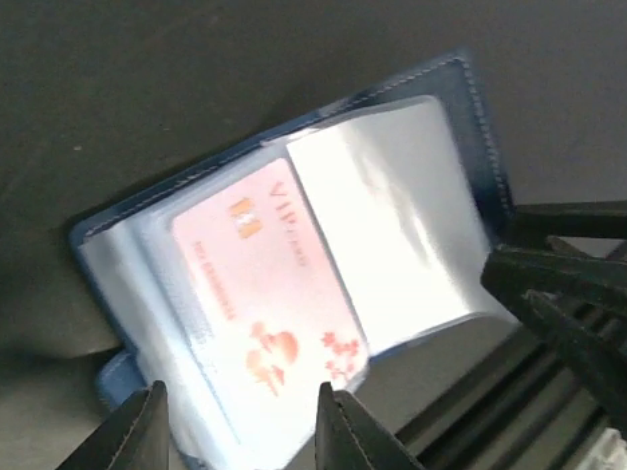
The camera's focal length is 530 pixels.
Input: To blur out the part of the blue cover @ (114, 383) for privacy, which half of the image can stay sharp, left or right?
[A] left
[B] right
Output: B
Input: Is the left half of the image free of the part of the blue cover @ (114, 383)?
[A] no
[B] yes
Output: A
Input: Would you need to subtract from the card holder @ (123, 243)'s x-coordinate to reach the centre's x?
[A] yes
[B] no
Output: B
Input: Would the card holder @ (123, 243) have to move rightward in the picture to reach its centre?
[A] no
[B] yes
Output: B
